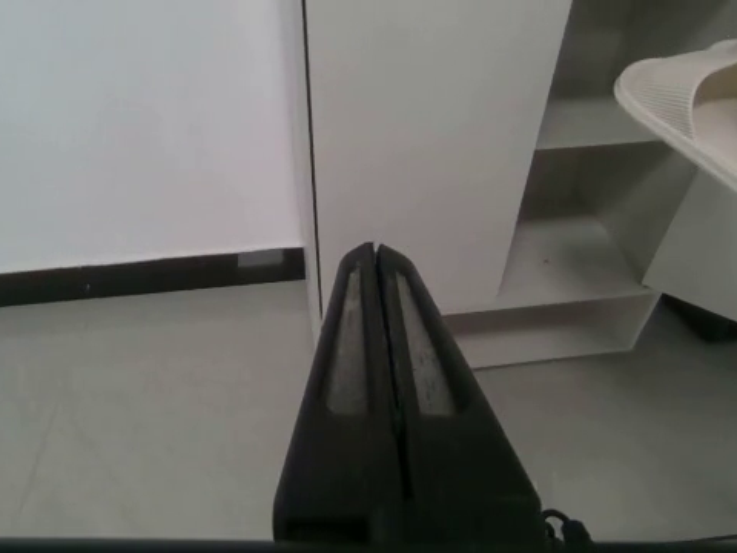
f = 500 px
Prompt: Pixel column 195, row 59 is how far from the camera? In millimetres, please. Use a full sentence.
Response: In camera coordinates, pixel column 195, row 59 has a depth of 667 millimetres.

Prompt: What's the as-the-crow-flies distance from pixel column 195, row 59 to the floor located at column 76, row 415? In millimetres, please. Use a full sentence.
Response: The distance of pixel column 195, row 59 from the floor located at column 76, row 415 is about 532 millimetres.

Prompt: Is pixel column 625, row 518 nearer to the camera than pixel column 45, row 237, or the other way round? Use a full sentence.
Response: Pixel column 45, row 237 and pixel column 625, row 518 differ in depth, and the closer of them is pixel column 625, row 518.

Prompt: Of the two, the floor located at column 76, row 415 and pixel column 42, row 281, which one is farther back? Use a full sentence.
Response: For the floor located at column 76, row 415 versus pixel column 42, row 281, the deeper object is pixel column 42, row 281.

